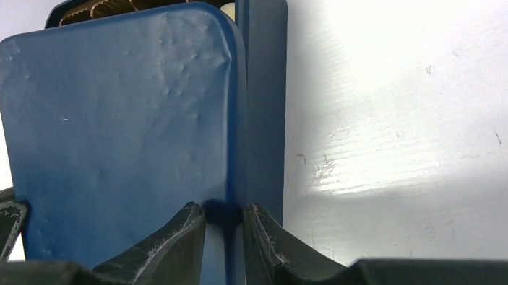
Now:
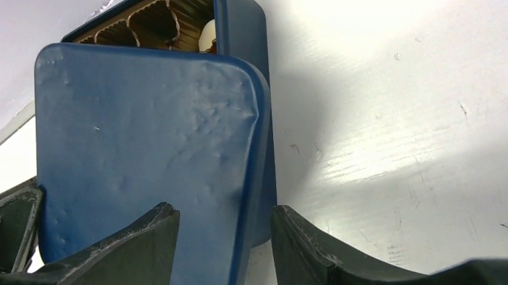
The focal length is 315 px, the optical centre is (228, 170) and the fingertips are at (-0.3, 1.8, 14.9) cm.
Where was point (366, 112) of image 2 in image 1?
[386, 127]
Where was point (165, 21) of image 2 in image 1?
out of view
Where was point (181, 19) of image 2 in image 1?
out of view
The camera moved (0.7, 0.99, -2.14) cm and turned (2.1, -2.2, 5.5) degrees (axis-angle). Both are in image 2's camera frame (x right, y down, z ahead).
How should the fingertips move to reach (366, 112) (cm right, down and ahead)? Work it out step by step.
Match in image 1: (386, 127)
Lens distortion: small
Corrected for the turn = (386, 127) rotated by (-2.1, 2.2, -5.5) degrees = (396, 122)
Shift in x = 396 - 366 = 30 px
Pixels from centre = 396 - 228 = 168 px
Depth = (focal length * move right - pixels from centre * move ahead) / shift = (315 * 0.7 - 168 * (-2.14)) / 30 = (220.5 - (-359.52)) / 30 = 580.02 / 30 = 19.3 cm
Right of the camera = (x - centre x) * depth / focal length = (366 - 228) * 19.3 / 315 = 8.5 cm
Down from the camera = (y - centre y) * depth / focal length = (112 - 170) * 19.3 / 315 = -3.6 cm
Offset = (right, down, depth) - fingertips = (8.5, -3.6, 19.3) - (-0.3, 1.8, 14.9) = (8.8, -5.4, 4.4) cm
If I closed now, would that point be between the fingertips? no
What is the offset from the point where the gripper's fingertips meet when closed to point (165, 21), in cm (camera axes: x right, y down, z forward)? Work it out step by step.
Match in image 1: out of view, so can't triangulate
Depth by eye ≈ 23.6 cm
Right of the camera ≈ -4.8 cm
Down from the camera ≈ -11.3 cm
Offset = (right, down, depth) - fingertips = (-4.8, -11.3, 23.6) - (-0.3, 1.8, 14.9) = (-4.5, -13.1, 8.7) cm
If I closed now, would that point be between the fingertips? no
